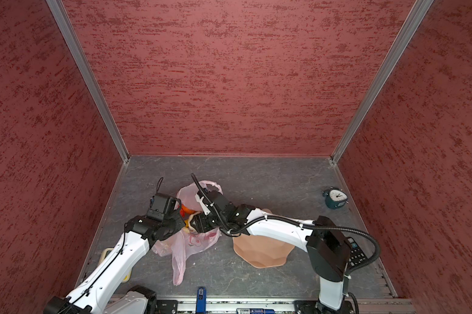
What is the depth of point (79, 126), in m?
0.87
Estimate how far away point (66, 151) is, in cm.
80.3
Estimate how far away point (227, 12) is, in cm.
73.8
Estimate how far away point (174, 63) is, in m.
0.87
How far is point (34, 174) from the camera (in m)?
0.66
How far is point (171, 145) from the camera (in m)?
1.23
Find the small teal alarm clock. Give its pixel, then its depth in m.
(335, 198), 1.018 m
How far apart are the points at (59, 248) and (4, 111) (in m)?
0.47
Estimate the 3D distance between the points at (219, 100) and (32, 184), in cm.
74.7
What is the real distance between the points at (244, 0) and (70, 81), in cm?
68.3
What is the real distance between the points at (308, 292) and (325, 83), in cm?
84.3
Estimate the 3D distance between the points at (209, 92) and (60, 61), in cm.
54.7
